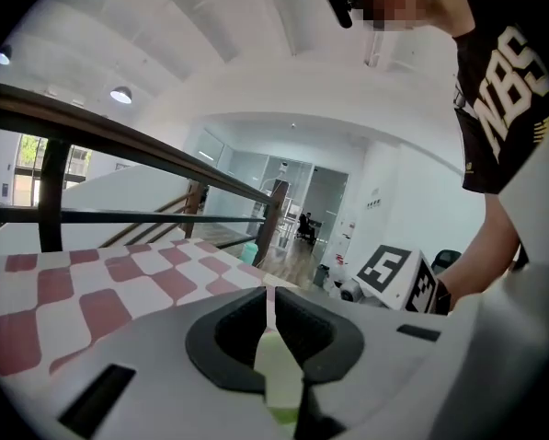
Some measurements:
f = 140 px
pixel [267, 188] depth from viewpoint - 360.6 centimeters
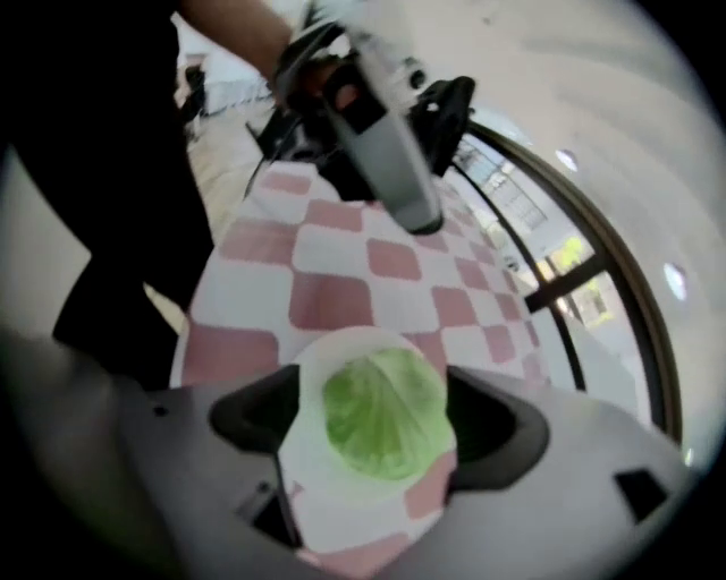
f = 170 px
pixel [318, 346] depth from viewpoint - 13.5 centimeters
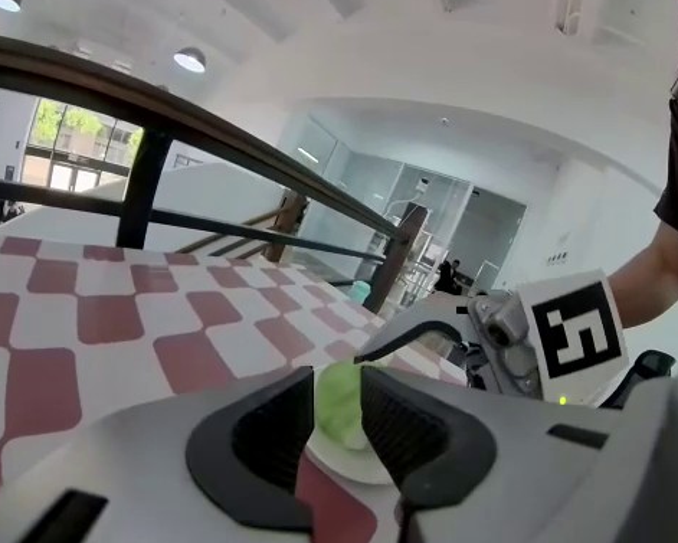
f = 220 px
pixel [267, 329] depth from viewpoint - 30.2 centimeters
